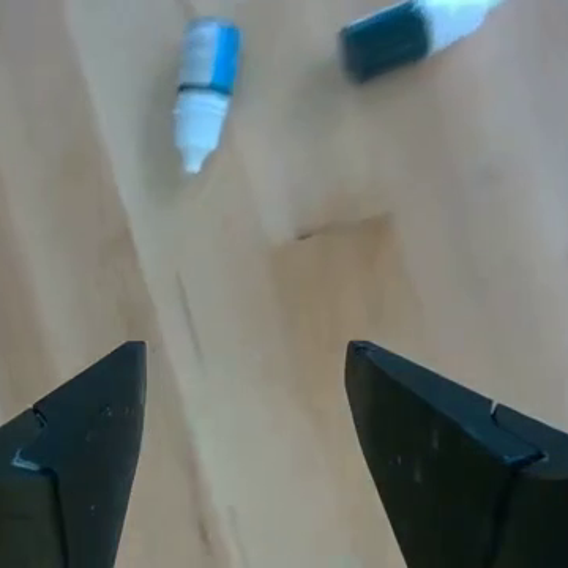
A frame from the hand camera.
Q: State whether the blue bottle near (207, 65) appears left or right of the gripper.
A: Left.
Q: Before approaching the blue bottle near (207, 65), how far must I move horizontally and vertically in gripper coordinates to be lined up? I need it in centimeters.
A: The gripper should go 1.2 centimeters to the left and 6.4 centimeters up.
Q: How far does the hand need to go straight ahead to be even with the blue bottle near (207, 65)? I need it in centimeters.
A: The blue bottle near (207, 65): 8.1 centimeters.
